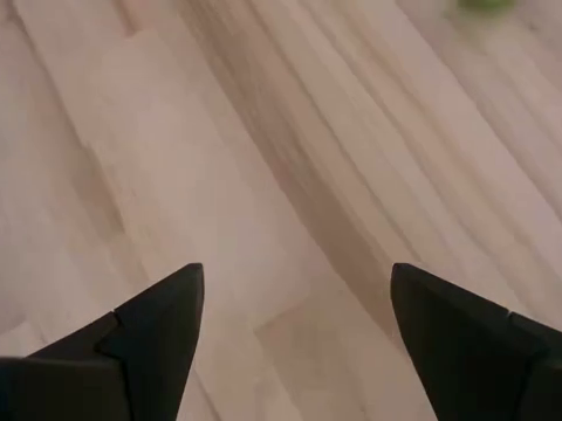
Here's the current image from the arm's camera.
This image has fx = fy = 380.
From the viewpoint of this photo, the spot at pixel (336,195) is 260 millimetres away.
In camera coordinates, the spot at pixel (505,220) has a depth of 250 millimetres.
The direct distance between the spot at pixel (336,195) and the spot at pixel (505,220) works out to 109 millimetres.
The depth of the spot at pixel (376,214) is 256 millimetres.
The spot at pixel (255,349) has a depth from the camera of 245 millimetres.
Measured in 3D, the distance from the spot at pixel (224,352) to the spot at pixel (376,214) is 135 millimetres.
